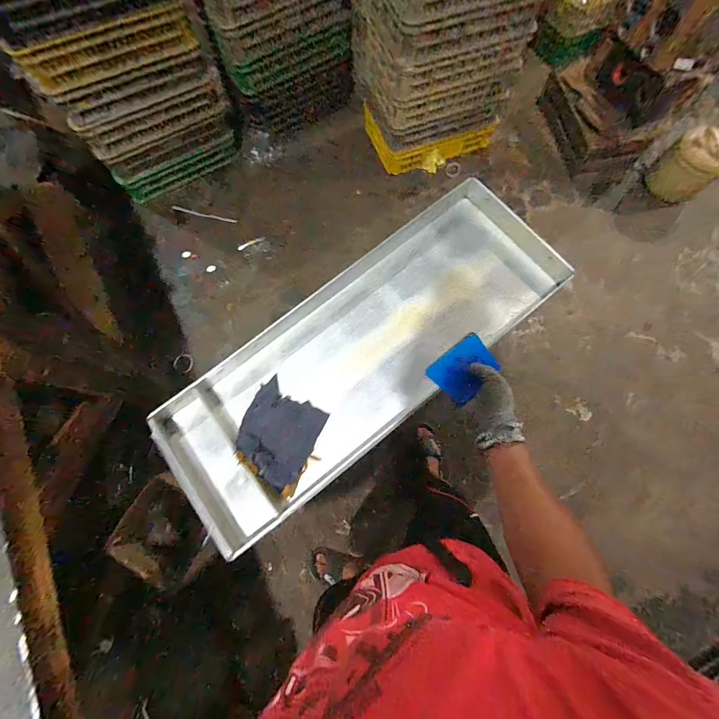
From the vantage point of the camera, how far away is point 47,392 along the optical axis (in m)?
0.764

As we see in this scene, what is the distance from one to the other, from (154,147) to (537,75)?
216.6 cm

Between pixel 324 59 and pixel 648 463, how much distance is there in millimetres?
2395

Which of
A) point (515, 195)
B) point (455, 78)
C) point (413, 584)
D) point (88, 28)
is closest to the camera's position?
point (413, 584)

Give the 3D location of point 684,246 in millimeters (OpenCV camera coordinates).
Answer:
(1774, -617, 1831)

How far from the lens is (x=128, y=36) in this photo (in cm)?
126.3

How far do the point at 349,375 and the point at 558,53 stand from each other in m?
2.392

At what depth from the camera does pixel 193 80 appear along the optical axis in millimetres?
1500

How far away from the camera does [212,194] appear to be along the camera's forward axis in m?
1.828

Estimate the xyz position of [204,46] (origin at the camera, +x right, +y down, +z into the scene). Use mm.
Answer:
(-664, -1343, 1439)

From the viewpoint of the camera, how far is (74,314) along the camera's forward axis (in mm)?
980

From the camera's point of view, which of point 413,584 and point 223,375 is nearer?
point 413,584

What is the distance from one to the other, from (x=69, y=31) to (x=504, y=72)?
1.714m

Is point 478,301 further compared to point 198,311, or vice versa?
point 198,311

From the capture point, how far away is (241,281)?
166.4cm

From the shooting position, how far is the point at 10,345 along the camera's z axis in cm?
72.0

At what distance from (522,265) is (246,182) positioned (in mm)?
1636

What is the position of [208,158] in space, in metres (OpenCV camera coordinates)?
(-0.792, -1.051, 1.757)

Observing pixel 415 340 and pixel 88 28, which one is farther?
pixel 88 28

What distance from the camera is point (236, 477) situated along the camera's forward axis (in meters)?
0.742

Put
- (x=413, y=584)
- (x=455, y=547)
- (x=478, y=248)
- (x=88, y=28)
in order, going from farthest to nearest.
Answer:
(x=88, y=28), (x=478, y=248), (x=455, y=547), (x=413, y=584)

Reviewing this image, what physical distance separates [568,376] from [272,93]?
2.056 meters

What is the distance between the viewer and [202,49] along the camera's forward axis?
1.439 m
